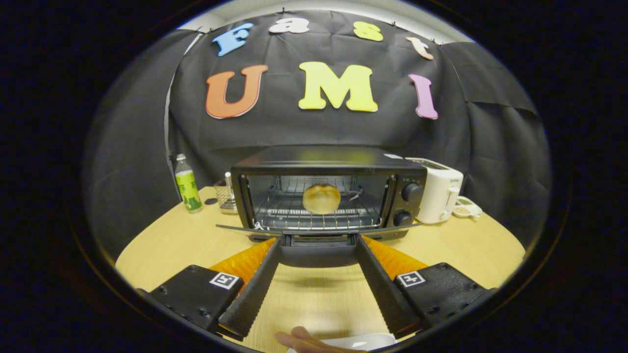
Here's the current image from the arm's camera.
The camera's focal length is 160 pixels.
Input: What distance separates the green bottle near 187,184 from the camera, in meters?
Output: 0.323 m
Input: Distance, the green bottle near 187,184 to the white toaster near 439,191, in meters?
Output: 0.639 m
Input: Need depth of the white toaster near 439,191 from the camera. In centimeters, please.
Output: 27.9 cm
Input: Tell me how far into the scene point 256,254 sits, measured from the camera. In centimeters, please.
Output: 10.6 cm
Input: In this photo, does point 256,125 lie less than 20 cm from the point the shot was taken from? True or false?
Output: false
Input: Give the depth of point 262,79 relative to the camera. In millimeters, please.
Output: 489 mm
